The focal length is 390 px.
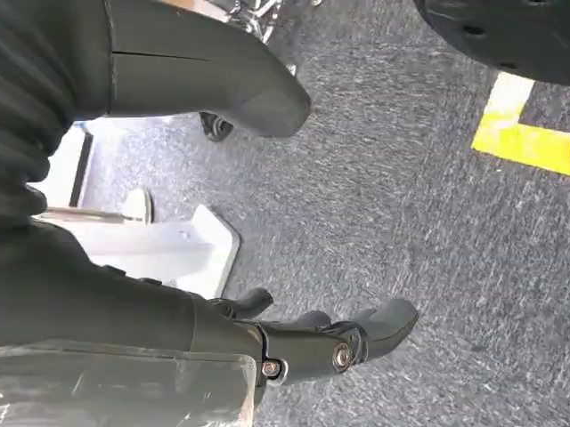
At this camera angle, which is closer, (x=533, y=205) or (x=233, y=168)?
(x=533, y=205)

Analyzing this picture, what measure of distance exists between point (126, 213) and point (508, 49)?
2.110m

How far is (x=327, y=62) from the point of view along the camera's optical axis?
98.1cm

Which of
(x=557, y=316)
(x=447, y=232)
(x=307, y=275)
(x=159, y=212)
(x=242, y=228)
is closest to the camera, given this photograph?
(x=557, y=316)

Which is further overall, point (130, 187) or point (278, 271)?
point (130, 187)

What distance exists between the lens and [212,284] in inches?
48.76

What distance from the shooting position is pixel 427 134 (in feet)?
2.402

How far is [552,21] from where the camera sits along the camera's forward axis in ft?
0.386

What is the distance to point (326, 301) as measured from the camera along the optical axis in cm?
89.2

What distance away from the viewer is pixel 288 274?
101.3 cm

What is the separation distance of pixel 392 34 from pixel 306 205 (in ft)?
1.451

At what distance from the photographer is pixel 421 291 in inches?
27.62

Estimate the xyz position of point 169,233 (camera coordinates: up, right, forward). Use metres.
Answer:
(-0.064, -0.366, 1.260)

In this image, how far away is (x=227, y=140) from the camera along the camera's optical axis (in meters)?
1.353

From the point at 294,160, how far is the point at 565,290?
0.696 m

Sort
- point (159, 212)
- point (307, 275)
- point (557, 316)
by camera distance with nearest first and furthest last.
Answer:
point (557, 316) < point (307, 275) < point (159, 212)

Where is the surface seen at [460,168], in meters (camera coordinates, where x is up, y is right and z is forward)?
(0.081, 0.315, 0.669)

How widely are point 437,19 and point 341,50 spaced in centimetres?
87.0

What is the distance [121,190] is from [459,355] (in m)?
2.057

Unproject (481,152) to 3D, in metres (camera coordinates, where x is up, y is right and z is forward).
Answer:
(0.106, 0.340, 0.643)

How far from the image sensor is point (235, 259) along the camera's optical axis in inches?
48.23

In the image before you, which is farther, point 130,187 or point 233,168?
point 130,187

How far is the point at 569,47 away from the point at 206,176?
4.508 ft
